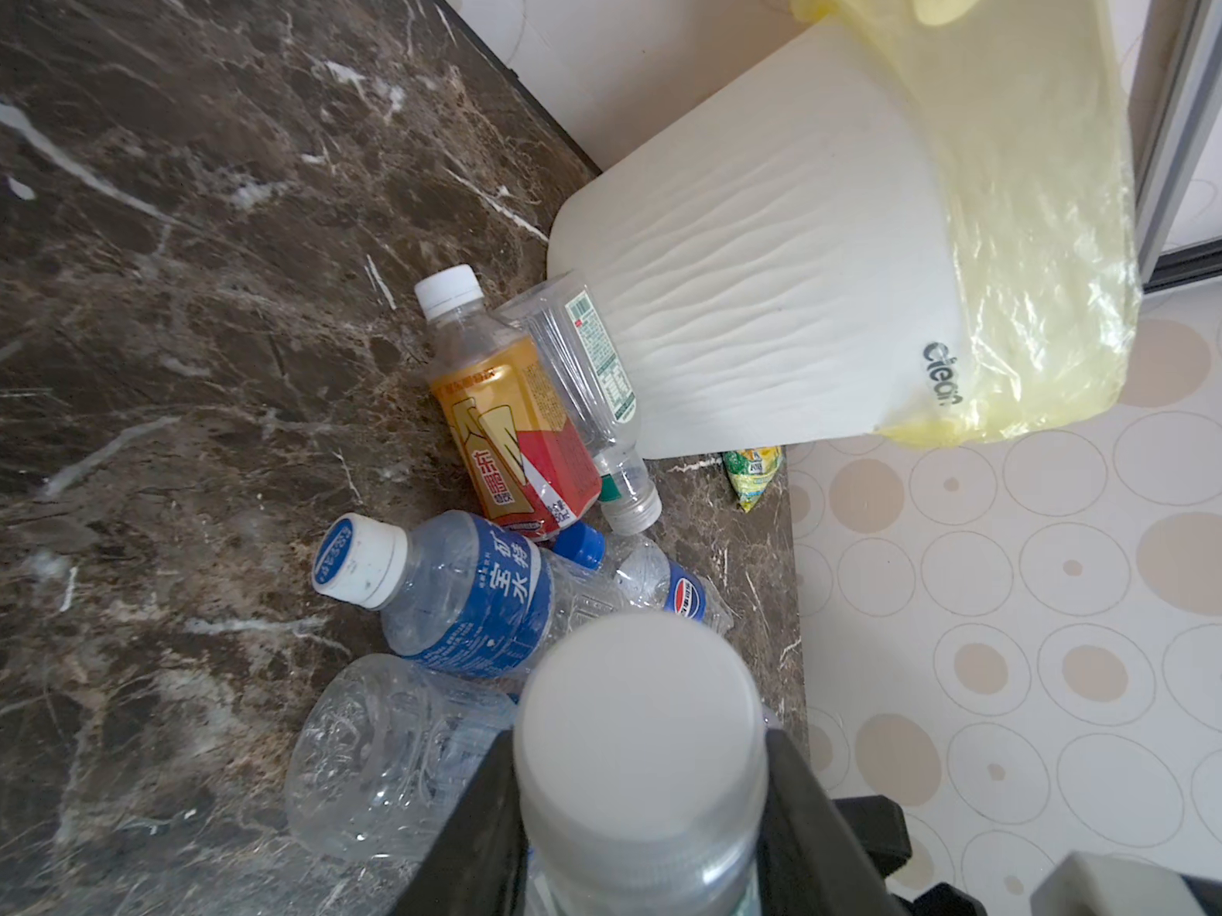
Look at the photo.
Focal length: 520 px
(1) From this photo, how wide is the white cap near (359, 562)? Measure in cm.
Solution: 3.3 centimetres
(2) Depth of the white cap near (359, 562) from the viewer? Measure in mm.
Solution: 191 millimetres
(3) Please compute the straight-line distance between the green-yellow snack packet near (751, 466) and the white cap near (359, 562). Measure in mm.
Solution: 448 millimetres
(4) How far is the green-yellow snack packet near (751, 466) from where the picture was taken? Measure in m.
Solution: 0.576 metres
